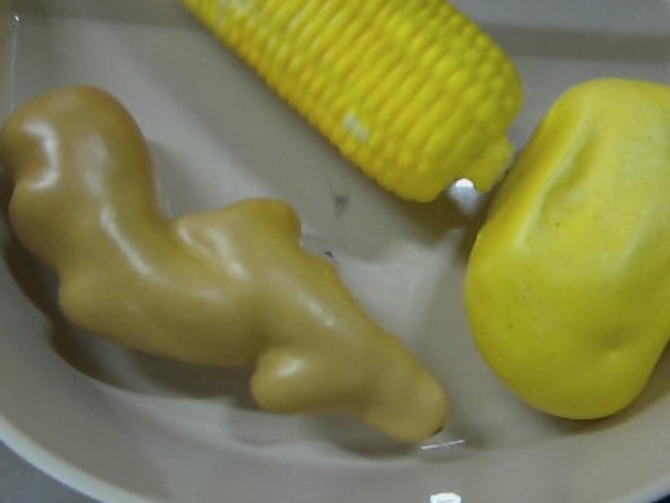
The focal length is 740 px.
Operator: Which sits closer to the camera, the ginger root @ x=190, y=283 or the point at x=293, y=109, in this frame?
Robot: ginger root @ x=190, y=283
Operator: Is the point at x=637, y=494 nearer the camera than the point at x=436, y=432, or is it the reverse?
Robot: point at x=637, y=494
Operator: What's the spatial distance between the ginger root @ x=190, y=283 and the corn cob @ x=301, y=0 in mm? Leave out the unit.
Robot: 83
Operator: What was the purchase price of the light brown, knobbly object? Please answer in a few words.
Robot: The photo cannot tell.
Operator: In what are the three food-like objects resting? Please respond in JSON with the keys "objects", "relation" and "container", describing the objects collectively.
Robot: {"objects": "three food-like objects", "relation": "in", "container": "pale bowl or basin"}
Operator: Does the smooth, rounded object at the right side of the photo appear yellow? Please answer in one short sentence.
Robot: Yes, the rounded object at the right appears yellow.
